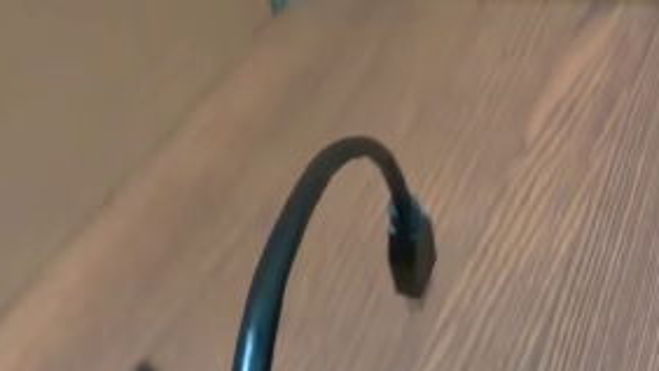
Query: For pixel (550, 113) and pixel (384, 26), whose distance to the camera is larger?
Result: Pixel (384, 26)
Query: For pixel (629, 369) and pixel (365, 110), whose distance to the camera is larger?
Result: Pixel (365, 110)
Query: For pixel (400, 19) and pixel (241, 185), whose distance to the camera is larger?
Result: Pixel (400, 19)
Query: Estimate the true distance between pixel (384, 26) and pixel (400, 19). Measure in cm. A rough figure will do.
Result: Approximately 2 centimeters
